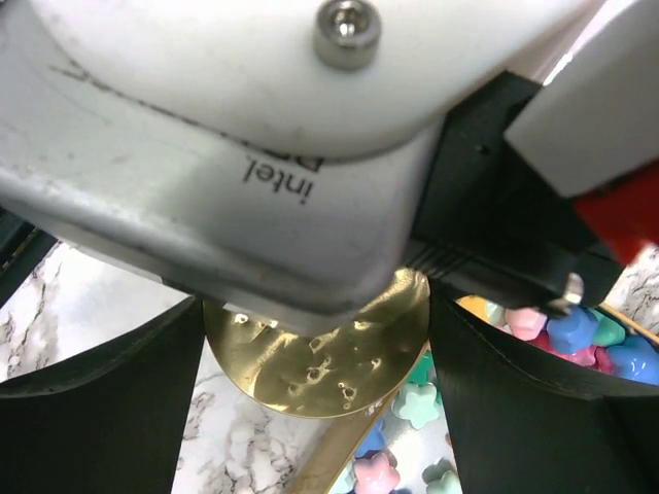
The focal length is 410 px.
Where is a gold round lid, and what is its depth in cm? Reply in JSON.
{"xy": [333, 375], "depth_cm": 14.4}
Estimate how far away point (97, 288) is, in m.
0.213
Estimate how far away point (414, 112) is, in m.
0.031
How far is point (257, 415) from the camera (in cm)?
21.7
